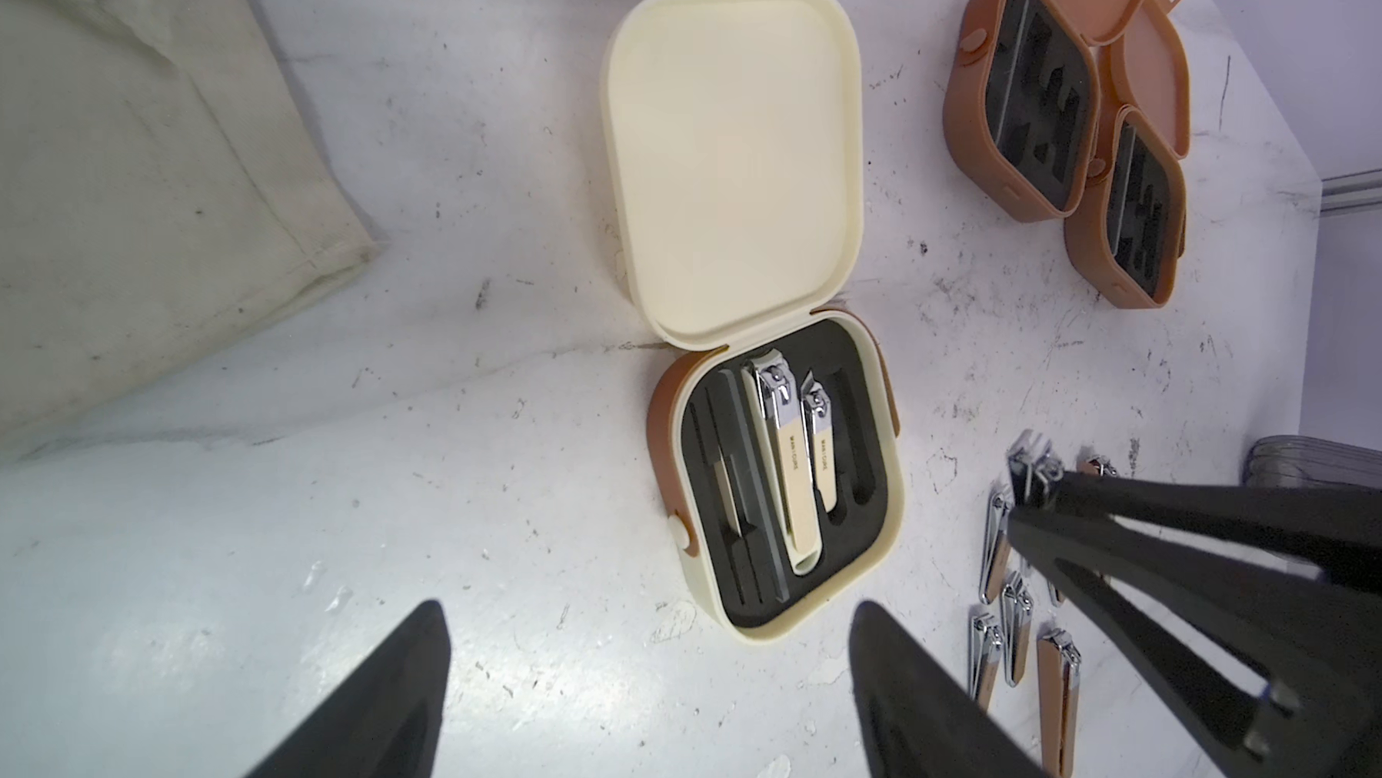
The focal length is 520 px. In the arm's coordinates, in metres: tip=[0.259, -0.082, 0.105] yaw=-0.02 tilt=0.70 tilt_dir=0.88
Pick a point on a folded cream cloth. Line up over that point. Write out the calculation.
Folded cream cloth: pixel (90, 161)
Where the gripper would land: (532, 513)
Gap right in the picture ≈ -0.110 m
Gap up in the picture ≈ 0.092 m
Picture right, in the arm's axes = (cos(yaw), sin(yaw)) = (cos(-0.02), sin(-0.02)) = (1.000, -0.020)
Picture up, in the arm's axes = (-sin(yaw), cos(yaw)) = (0.020, 1.000)
Move = gap right × picture right + gap up × picture up = -0.110 × (1.000, -0.020) + 0.092 × (0.020, 1.000) = (-0.108, 0.094) m
Goal = tip + move = (0.259, -0.082) + (-0.108, 0.094) = (0.151, 0.012) m
Length of the move = √((-0.108)² + 0.094²) = 0.143 m
Lined up already (within 0.02 m)? 0.143 ≥ 0.02, so no
